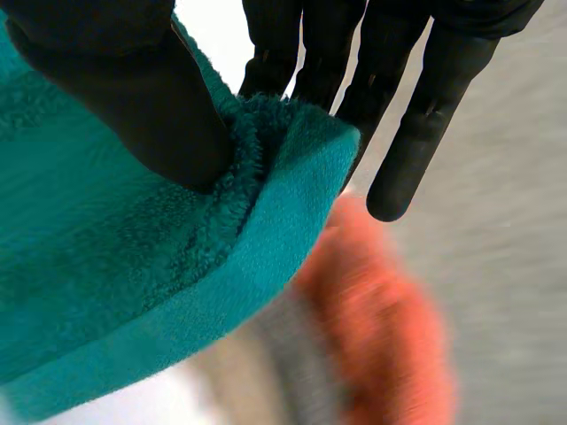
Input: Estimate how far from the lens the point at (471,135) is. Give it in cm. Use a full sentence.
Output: The estimated depth of the point at (471,135) from the camera is 54.3 cm.
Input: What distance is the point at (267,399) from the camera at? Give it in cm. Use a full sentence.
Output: The point at (267,399) lies at roughly 26.6 cm from the camera.
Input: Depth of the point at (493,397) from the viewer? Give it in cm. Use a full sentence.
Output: The z-distance from the camera to the point at (493,397) is 66.0 cm.
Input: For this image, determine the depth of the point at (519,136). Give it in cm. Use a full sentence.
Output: The camera depth at the point at (519,136) is 51.4 cm.
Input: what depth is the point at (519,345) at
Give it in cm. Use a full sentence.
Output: The distance from the camera to the point at (519,345) is 60.7 cm.
